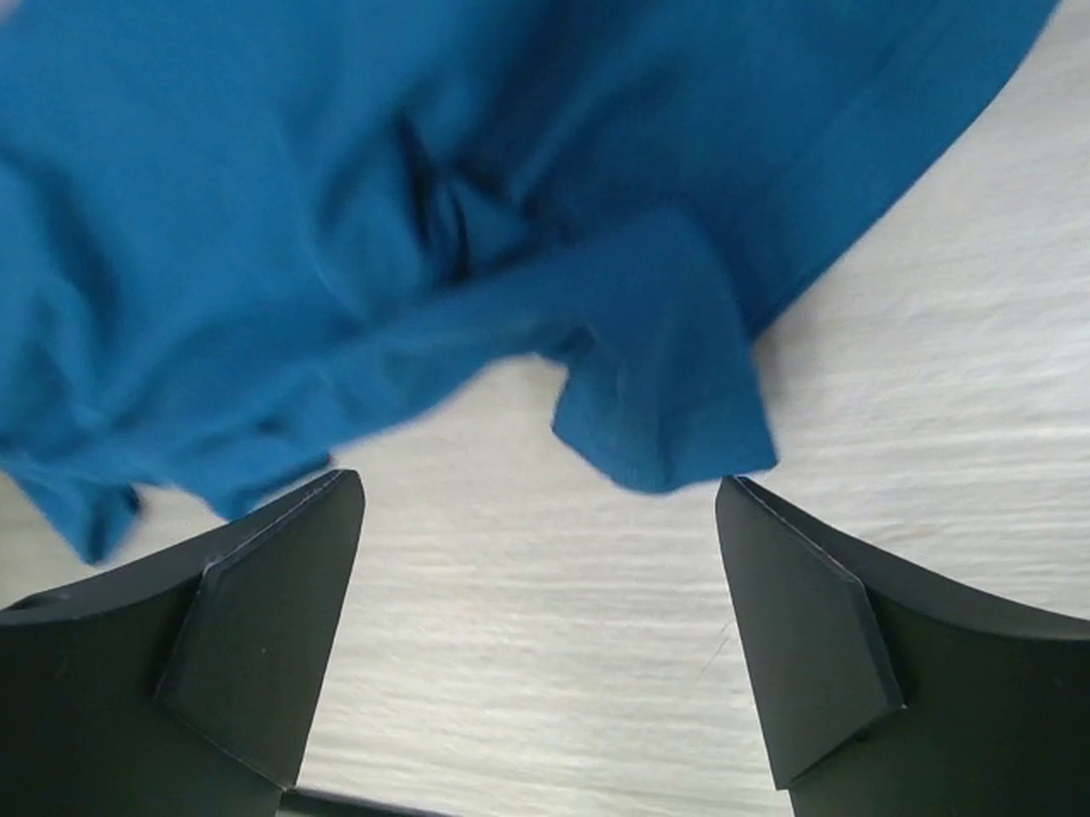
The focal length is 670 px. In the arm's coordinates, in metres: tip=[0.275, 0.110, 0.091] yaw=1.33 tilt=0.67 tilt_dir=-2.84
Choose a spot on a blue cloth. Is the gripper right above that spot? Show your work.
Blue cloth: pixel (290, 213)
Spot straight below the gripper: (607, 416)
Offset right in the picture ~ -0.107 m
Offset up in the picture ~ 0.056 m
Picture right, in the arm's axes = (cos(yaw), sin(yaw)) = (cos(1.33), sin(1.33)) = (0.238, 0.971)
Picture up, in the arm's axes = (-sin(yaw), cos(yaw)) = (-0.971, 0.238)
Move = offset right * picture right + offset up * picture up = -0.107 * (0.238, 0.971) + 0.056 * (-0.971, 0.238) = (-0.080, -0.091) m
Goal = tip + move = (0.275, 0.110) + (-0.080, -0.091) = (0.195, 0.019) m
Length of the move = sqrt((-0.080)**2 + (-0.091)**2) = 0.121 m
Lined up (within 0.02 m)? 0.121 >= 0.02, so no
